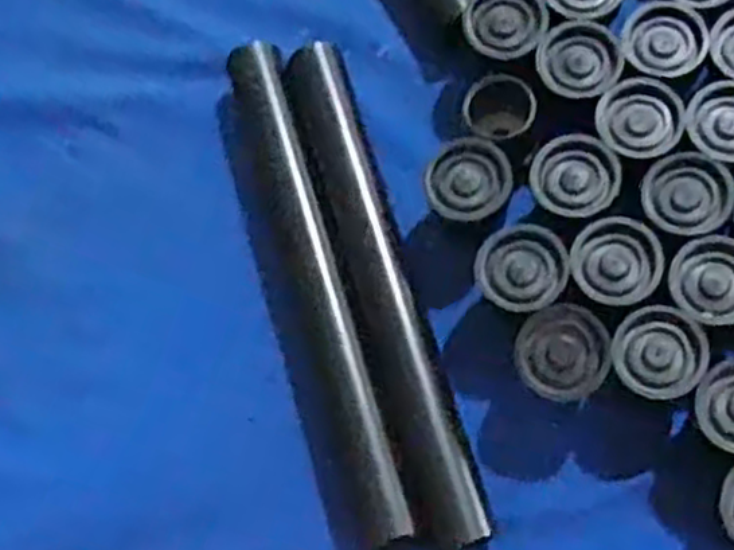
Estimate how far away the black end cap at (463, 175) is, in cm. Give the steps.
Opposite edges: (424, 181), (513, 181)
True size ≈ 3.7 cm
Apparent size = 513 − 424 = 89 px
Focal length ≈ 940 px
Depth = focal length × true size / apparent size = 940 × 3.7 / 89 = 39.1 cm
